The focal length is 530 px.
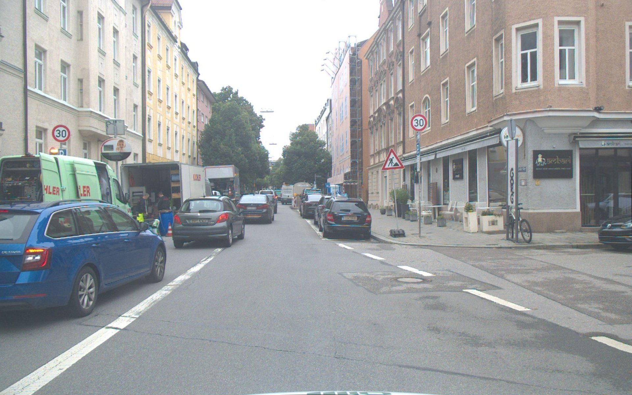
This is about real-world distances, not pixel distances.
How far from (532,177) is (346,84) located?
1600 inches

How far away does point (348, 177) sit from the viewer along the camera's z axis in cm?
6621

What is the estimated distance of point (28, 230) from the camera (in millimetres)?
6050

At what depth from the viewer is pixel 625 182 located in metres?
21.5

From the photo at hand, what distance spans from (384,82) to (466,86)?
19.8 meters

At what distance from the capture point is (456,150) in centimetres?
2458

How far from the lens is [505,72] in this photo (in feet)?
61.2

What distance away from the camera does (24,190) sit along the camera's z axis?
46.2ft

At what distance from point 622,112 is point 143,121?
34496 millimetres

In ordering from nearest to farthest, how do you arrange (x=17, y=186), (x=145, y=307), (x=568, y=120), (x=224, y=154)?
(x=145, y=307) → (x=17, y=186) → (x=568, y=120) → (x=224, y=154)

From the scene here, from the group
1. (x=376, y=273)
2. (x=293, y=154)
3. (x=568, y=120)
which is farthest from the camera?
(x=293, y=154)

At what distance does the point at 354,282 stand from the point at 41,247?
4981 mm

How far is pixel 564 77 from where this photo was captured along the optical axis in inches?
715

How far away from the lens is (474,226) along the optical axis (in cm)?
1879

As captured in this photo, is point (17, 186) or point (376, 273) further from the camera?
point (17, 186)

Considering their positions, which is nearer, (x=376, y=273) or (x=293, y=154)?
(x=376, y=273)

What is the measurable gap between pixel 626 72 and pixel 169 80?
42806 millimetres

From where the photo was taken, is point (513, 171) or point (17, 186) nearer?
point (17, 186)

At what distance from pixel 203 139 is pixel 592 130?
52.0 m

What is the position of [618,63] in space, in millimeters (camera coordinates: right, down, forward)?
(10136, -4265, 18139)

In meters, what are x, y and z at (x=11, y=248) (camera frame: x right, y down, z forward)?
(-3.39, 0.56, 5.82)

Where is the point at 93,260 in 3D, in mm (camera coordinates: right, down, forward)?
(-2999, 834, 7015)

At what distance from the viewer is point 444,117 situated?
27.6 metres
